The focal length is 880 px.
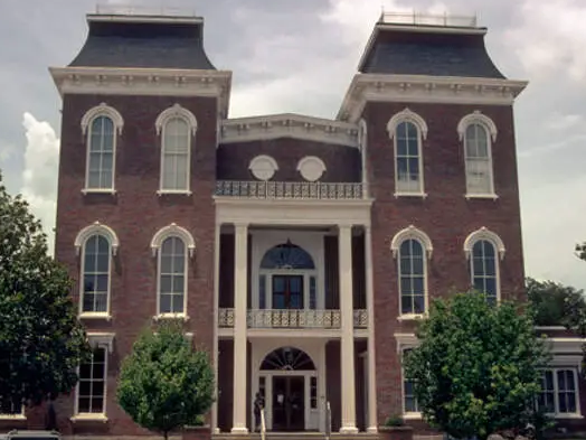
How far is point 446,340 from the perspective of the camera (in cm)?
2357

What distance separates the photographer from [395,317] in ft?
106

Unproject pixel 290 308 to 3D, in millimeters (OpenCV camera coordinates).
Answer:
(-108, 3444, 34262)

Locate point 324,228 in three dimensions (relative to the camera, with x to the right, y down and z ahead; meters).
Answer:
(1.24, 0.35, 34.17)

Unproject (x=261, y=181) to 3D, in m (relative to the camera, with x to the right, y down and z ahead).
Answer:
(-1.24, -1.48, 33.91)

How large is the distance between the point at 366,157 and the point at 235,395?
10342mm

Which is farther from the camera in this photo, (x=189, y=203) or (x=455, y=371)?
(x=189, y=203)

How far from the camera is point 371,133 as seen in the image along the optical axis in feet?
111

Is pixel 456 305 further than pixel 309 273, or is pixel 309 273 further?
pixel 309 273

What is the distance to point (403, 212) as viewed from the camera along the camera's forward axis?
109 feet

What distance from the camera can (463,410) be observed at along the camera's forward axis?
22503 mm

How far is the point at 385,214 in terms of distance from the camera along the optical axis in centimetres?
3309

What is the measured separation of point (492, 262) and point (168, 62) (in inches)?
577

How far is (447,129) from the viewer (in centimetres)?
3406

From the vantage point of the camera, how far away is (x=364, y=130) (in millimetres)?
34473

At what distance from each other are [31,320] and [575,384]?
2134cm

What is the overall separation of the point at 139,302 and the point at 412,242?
10386 millimetres

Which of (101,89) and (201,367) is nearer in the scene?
(201,367)

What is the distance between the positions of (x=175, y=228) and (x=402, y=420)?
34.9 feet

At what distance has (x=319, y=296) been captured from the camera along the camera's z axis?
34246 mm

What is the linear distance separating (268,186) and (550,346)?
39.8 feet
